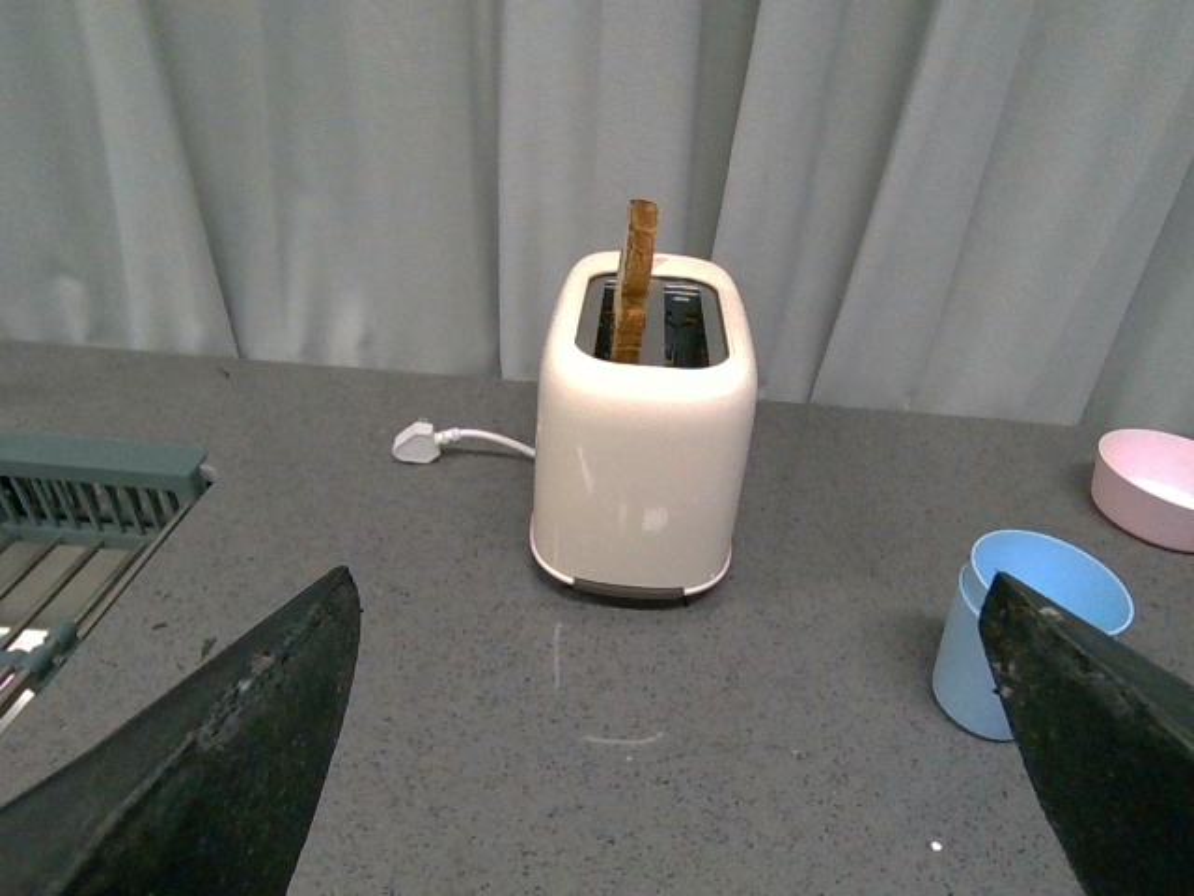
A grasp on the white toaster requires a jaw opening of about 12 centimeters.
The estimated depth of the white toaster from the camera is 41 centimeters.
